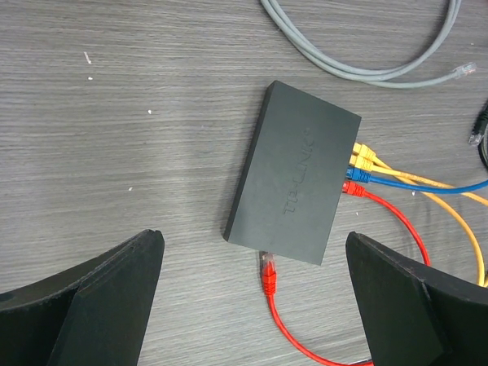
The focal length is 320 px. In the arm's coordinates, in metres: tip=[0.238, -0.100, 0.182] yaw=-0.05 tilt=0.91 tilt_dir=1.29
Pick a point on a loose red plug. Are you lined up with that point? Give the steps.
Loose red plug: at (268, 273)
Where the gripper would land if it went straight down: (206, 215)
Offset right in the image ≈ 0.059 m
Offset up in the image ≈ -0.058 m
Image right, in the arm's axes = (cos(yaw), sin(yaw)) = (cos(-0.05), sin(-0.05)) = (0.999, -0.050)
Image up, in the arm's axes = (-sin(yaw), cos(yaw)) = (0.050, 0.999)
Move = offset right × image right + offset up × image up = 0.059 × (0.999, -0.050) + (-0.058) × (0.050, 0.999) = (0.056, -0.061) m
New position = tip + move = (0.238, -0.100) + (0.056, -0.061) = (0.294, -0.161) m
Distance to move = √(0.056² + (-0.061)²) = 0.083 m
Lined up (within 0.02 m)? 0.083 ≥ 0.02, so no
